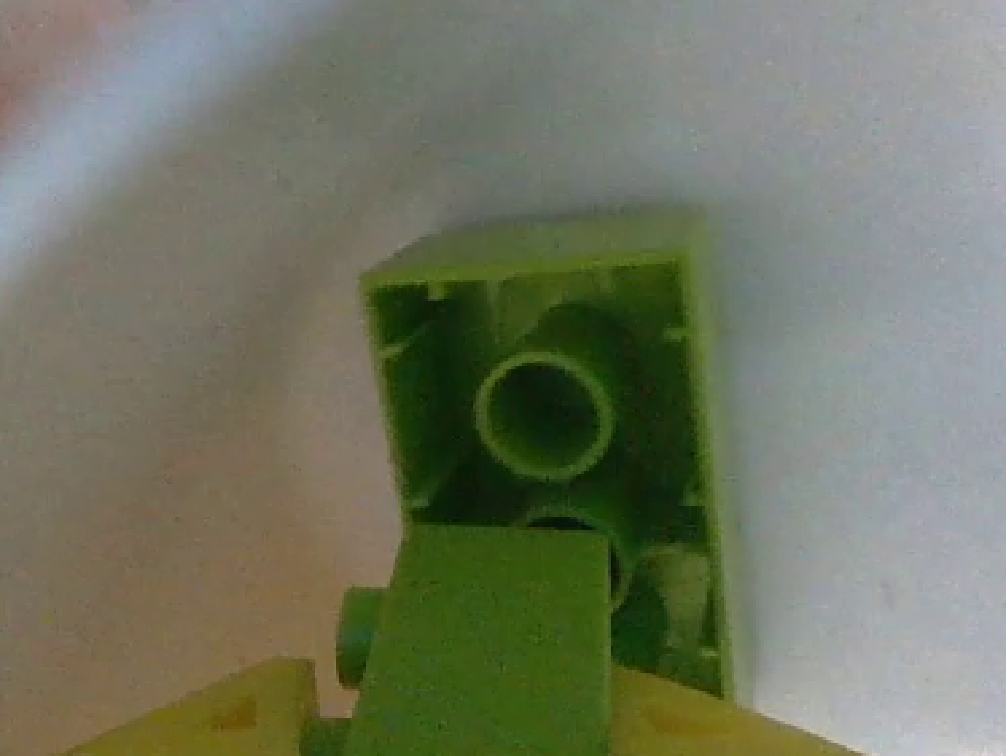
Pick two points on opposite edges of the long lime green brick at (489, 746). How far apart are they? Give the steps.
True size ≈ 2.1 cm
Edges: (313, 746), (609, 746)
Size in the image = 609 − 313 = 296 px
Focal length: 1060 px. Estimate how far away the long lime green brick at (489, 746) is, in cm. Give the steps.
Depth = focal length × true size / size in the image = 1060 × 2.1 / 296 = 7.5 cm
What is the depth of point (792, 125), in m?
0.104
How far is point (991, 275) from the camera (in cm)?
10.3
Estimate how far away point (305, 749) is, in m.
0.076
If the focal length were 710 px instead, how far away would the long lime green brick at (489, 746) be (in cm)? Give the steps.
Depth = focal length × true size / size in the image = 710 × 2.1 / 296 = 5.0 cm
